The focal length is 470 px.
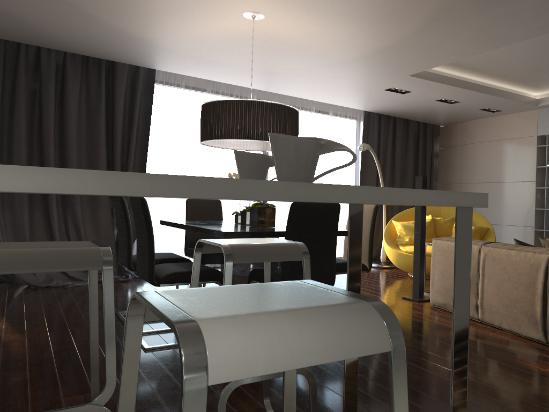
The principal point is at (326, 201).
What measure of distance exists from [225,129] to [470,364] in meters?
2.34

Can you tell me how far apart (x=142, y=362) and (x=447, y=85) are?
4780 millimetres

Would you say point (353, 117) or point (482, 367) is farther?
point (353, 117)

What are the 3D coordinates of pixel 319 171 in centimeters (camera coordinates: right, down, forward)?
(-12, -48, 779)

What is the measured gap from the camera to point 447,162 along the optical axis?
8.89 metres

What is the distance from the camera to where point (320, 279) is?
3062 mm

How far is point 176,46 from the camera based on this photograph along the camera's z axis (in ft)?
15.7

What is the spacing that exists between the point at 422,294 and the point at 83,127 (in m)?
4.25

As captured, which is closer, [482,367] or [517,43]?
[482,367]

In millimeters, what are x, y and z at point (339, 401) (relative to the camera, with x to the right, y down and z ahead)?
(63, 971, 2294)

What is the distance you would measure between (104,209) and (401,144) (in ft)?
16.4

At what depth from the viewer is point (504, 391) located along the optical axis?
2.47 metres

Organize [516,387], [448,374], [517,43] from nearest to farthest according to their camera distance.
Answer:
[516,387] < [448,374] < [517,43]

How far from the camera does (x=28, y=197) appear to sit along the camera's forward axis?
500 centimetres

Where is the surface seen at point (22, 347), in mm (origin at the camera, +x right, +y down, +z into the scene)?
(-1903, 913, 2950)

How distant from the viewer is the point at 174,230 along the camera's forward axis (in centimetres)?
628

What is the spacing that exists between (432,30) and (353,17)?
2.46 feet

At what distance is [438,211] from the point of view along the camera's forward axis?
7060mm

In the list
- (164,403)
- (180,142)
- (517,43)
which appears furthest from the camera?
(180,142)

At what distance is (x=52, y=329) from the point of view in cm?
336

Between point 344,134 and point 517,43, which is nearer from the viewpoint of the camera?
point 517,43

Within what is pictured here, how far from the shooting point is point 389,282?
19.2ft

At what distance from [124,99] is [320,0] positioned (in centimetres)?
316
